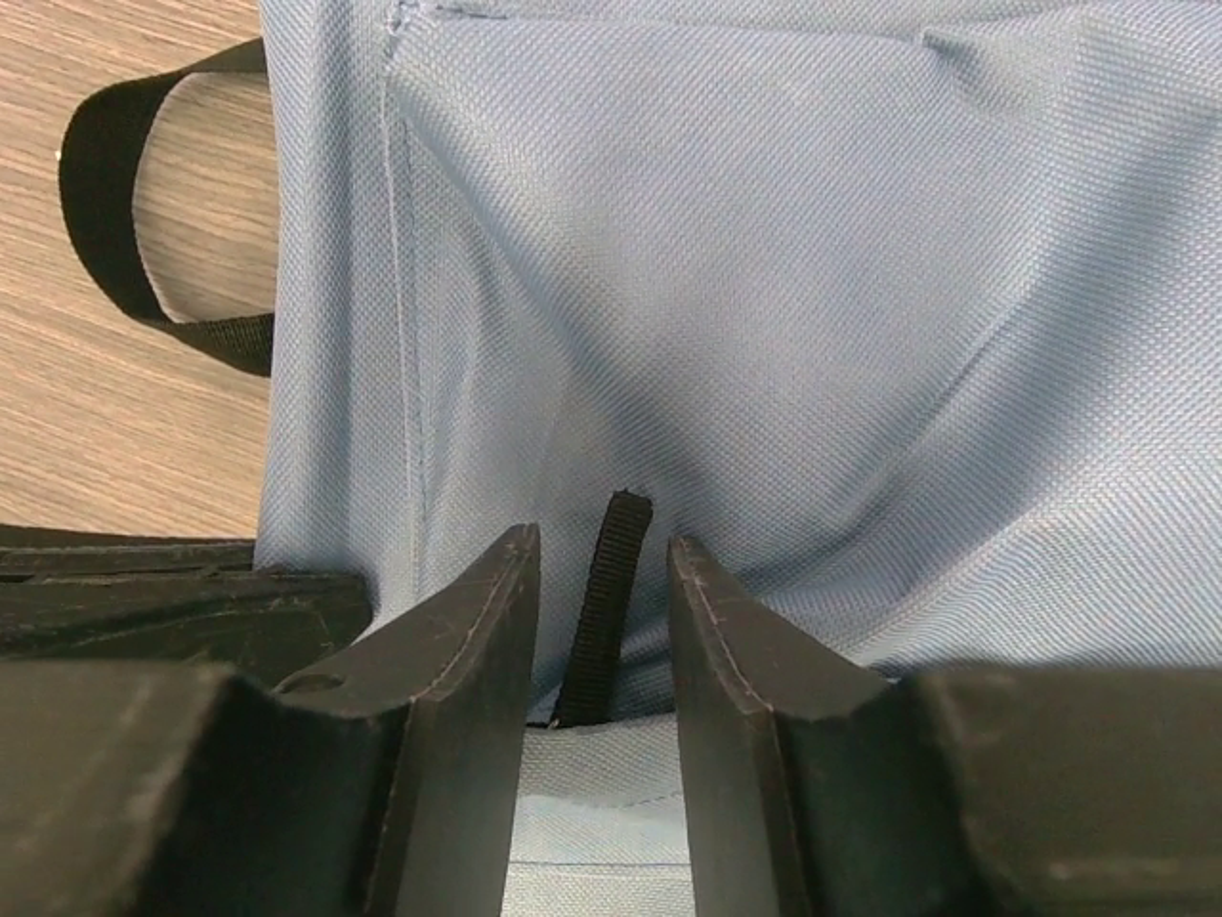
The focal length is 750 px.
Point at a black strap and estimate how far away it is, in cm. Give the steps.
Location: (583, 705)
Edge pixels: (579, 724), (637, 496)
Size in pixels = sqrt((637 - 579)**2 + (724 - 496)**2) = 235 px
True size ~ 4.6 cm
Depth = focal length * true size / size in pixels = 750 * 4.6 / 235 = 14.7 cm
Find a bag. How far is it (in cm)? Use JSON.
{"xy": [850, 285], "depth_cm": 13.3}
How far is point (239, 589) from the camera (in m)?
0.14
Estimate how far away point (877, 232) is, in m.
0.13
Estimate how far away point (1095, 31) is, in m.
0.13
